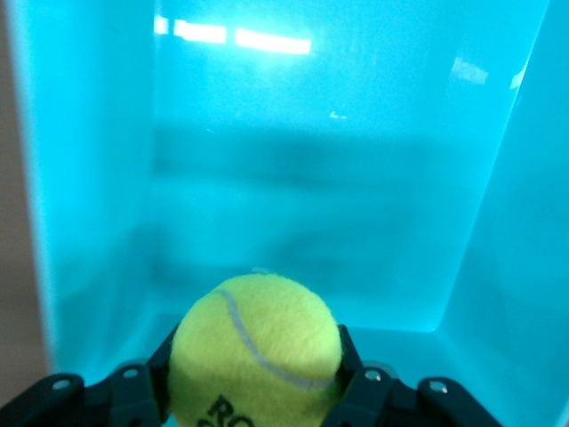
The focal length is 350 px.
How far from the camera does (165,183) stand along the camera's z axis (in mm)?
217

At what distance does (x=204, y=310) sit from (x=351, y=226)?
0.462 ft

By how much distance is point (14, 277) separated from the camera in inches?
9.17

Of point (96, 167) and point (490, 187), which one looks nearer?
point (96, 167)

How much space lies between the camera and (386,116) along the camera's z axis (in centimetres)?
21.8

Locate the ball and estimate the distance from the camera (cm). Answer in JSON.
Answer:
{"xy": [256, 348], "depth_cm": 11.1}

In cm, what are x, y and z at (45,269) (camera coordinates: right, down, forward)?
(-8.8, 2.0, 12.5)

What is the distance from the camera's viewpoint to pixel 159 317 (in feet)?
0.788

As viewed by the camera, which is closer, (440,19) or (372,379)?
(372,379)

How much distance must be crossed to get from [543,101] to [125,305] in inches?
10.82

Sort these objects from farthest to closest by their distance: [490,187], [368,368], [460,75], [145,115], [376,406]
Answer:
[490,187] → [460,75] → [145,115] → [368,368] → [376,406]

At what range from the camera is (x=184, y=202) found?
0.729 feet

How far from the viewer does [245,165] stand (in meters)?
0.219

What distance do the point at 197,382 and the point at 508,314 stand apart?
196 mm

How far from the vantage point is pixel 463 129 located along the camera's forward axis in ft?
0.737

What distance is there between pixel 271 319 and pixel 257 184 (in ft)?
0.395

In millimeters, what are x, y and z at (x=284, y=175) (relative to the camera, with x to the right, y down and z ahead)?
(-1, -25, 224)

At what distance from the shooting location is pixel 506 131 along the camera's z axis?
8.91 inches
